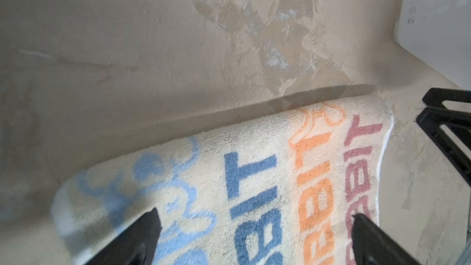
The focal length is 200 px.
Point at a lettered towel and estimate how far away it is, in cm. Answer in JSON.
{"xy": [256, 189], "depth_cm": 14.6}
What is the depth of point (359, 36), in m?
0.204
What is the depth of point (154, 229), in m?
0.087
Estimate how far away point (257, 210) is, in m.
0.148
